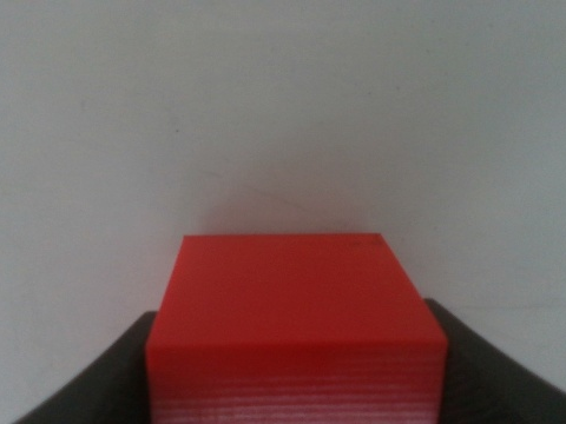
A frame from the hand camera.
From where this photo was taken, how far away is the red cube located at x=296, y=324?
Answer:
The camera is separated from the red cube located at x=296, y=324 by 9.5 cm.
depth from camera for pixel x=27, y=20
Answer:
Pixel x=27, y=20 is at a depth of 12.4 cm.
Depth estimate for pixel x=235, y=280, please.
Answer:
In camera coordinates, pixel x=235, y=280 has a depth of 11.1 cm.
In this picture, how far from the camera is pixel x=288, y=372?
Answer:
Measured from the camera, pixel x=288, y=372 is 9.1 cm away.
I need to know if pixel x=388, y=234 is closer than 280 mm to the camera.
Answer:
Yes.
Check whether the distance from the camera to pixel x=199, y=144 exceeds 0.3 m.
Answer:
No.
